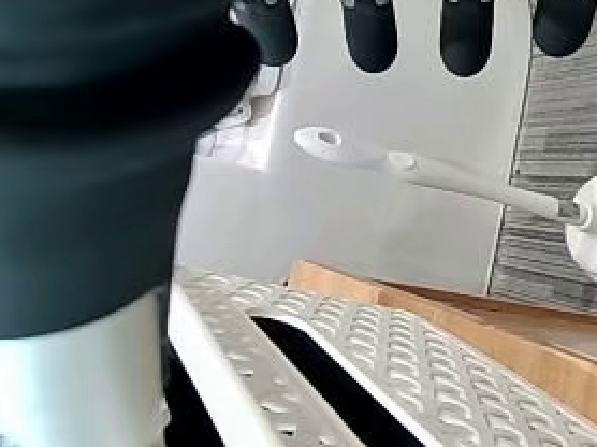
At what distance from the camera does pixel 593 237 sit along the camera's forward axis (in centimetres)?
71.3

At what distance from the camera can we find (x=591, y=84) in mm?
803

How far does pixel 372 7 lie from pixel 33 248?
11.5 centimetres

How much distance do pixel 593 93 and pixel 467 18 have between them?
71.9 centimetres

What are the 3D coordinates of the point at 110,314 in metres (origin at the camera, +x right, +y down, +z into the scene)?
(-0.022, 0.011, 0.086)

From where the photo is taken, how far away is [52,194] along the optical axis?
7.3 cm

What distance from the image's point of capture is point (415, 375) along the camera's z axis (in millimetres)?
186

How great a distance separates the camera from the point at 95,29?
0.210 feet

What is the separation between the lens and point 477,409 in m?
0.17

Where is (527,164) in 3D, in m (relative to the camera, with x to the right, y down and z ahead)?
(0.307, -0.080, 0.876)

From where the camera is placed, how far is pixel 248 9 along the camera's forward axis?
0.15 m

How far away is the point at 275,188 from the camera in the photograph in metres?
0.71

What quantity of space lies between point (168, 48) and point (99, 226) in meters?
0.02

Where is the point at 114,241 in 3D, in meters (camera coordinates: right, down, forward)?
(-0.020, 0.002, 0.081)

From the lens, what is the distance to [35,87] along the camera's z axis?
0.07 m
